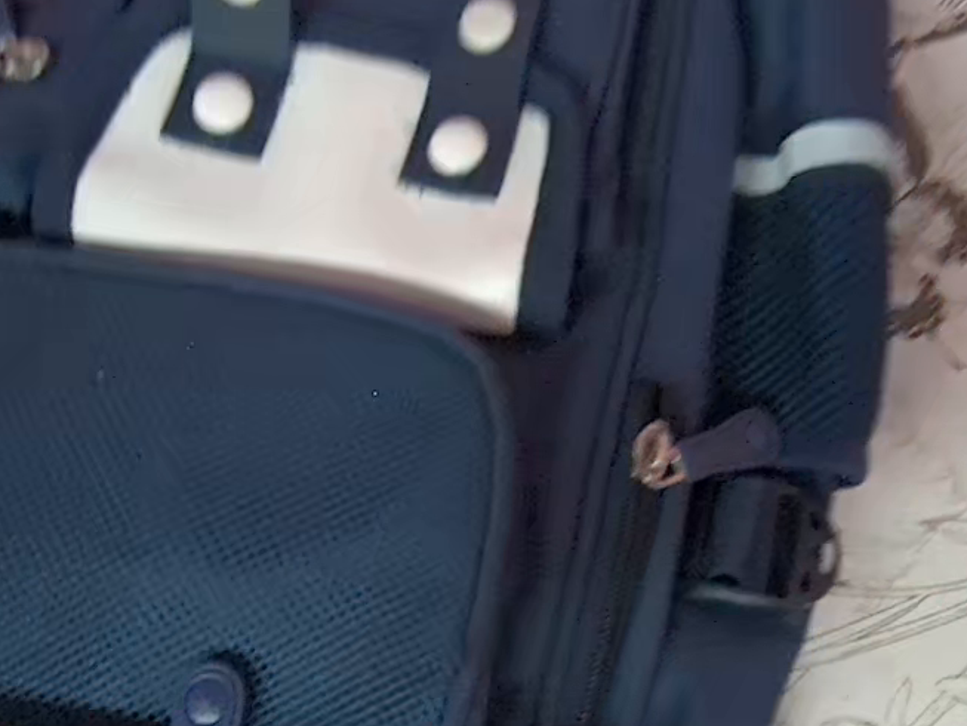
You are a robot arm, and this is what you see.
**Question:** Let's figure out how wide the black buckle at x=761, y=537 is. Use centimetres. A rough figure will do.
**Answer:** 4 cm

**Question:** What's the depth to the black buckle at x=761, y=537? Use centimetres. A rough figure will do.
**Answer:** 24 cm

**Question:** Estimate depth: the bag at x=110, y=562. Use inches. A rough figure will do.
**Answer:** 8 in

